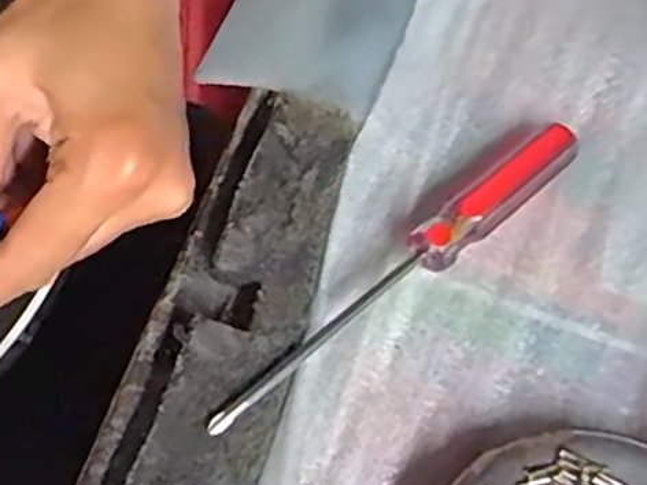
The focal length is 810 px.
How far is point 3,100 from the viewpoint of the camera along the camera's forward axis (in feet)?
0.738

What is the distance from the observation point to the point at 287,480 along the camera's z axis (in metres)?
0.242

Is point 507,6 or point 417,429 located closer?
point 417,429

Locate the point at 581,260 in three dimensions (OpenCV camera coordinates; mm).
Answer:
(97, 7, 315)

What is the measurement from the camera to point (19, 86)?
0.225m

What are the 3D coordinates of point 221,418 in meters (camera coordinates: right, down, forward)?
(-0.032, 0.055, 0.251)

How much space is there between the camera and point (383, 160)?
1.053 ft

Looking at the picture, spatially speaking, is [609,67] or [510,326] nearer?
[510,326]

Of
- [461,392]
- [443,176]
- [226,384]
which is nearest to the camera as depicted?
[226,384]

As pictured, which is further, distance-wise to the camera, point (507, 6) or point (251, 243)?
point (507, 6)

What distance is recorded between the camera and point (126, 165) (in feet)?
0.726

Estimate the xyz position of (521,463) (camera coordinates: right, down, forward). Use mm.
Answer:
(63, 71, 265)

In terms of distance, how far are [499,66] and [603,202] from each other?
0.070 meters

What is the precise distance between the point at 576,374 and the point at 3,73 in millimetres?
216

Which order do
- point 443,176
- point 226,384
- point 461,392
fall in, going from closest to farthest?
point 226,384 < point 461,392 < point 443,176

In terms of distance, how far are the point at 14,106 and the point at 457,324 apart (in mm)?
169

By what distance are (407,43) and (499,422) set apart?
0.519ft

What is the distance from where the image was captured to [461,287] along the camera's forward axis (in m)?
0.304

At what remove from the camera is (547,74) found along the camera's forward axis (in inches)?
13.37

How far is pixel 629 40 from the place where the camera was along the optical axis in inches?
13.33

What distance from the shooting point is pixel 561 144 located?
12.53 inches

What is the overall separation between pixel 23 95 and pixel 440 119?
0.169 meters

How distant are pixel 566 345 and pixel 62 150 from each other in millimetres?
189
